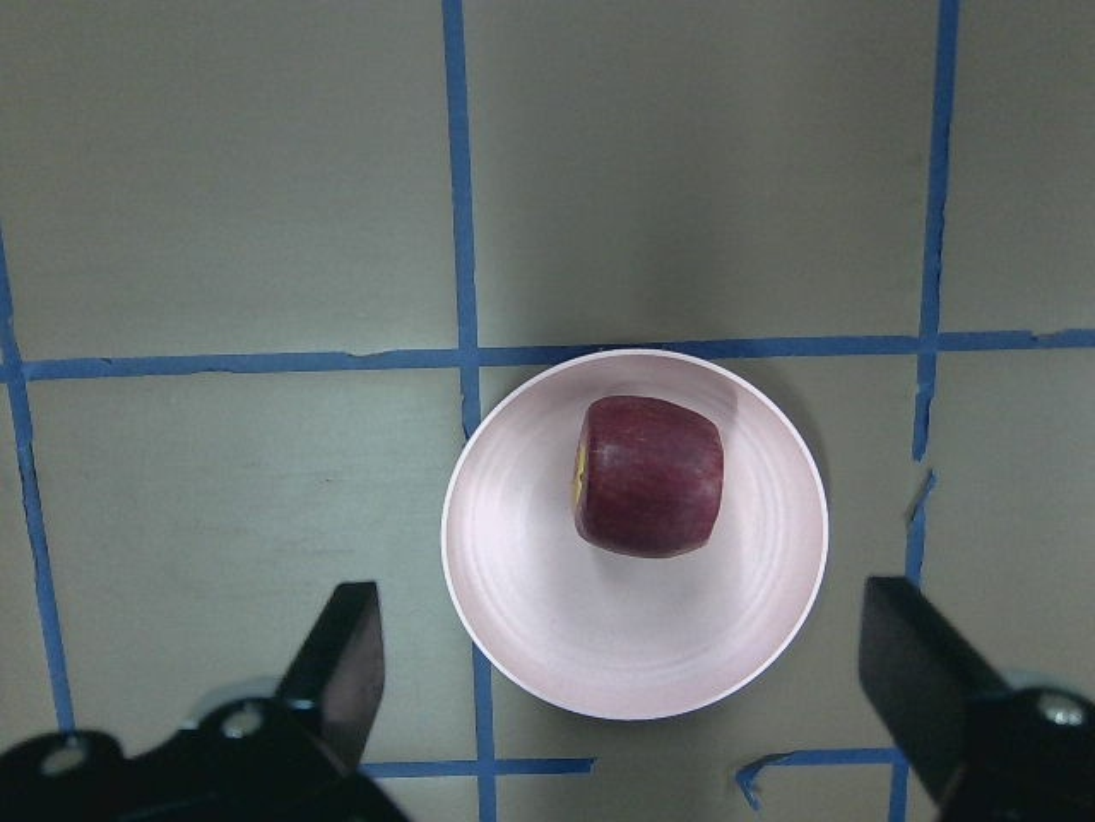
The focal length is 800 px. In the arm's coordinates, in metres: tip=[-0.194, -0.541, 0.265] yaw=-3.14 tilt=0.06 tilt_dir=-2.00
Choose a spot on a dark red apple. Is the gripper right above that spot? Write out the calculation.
Dark red apple: at (647, 466)
Spot straight below the gripper: (586, 420)
Gap right in the picture ≈ 0.026 m
Gap up in the picture ≈ -0.017 m
Picture right, in the arm's axes = (cos(yaw), sin(yaw)) = (cos(-3.14), sin(-3.14)) = (-1.000, -0.002)
Picture up, in the arm's axes = (-sin(yaw), cos(yaw)) = (0.002, -1.000)
Move = gap right × picture right + gap up × picture up = 0.026 × (-1.000, -0.002) + (-0.017) × (0.002, -1.000) = (-0.026, 0.017) m
Goal = tip + move = (-0.194, -0.541) + (-0.026, 0.017) = (-0.220, -0.524) m
Distance to move = √((-0.026)² + 0.017²) = 0.031 m
Lined up (within 0.02 m)? 0.031 ≥ 0.02, so no
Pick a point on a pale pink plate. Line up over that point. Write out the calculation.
Pale pink plate: at (606, 634)
Spot straight below the gripper: (586, 420)
Gap right in the picture ≈ 0.011 m
Gap up in the picture ≈ -0.128 m
Picture right, in the arm's axes = (cos(yaw), sin(yaw)) = (cos(-3.14), sin(-3.14)) = (-1.000, -0.002)
Picture up, in the arm's axes = (-sin(yaw), cos(yaw)) = (0.002, -1.000)
Move = gap right × picture right + gap up × picture up = 0.011 × (-1.000, -0.002) + (-0.128) × (0.002, -1.000) = (-0.011, 0.128) m
Goal = tip + move = (-0.194, -0.541) + (-0.011, 0.128) = (-0.205, -0.413) m
Distance to move = √((-0.011)² + 0.128²) = 0.128 m
Lined up to begin with (within 0.02 m)? 0.128 ≥ 0.02, so no
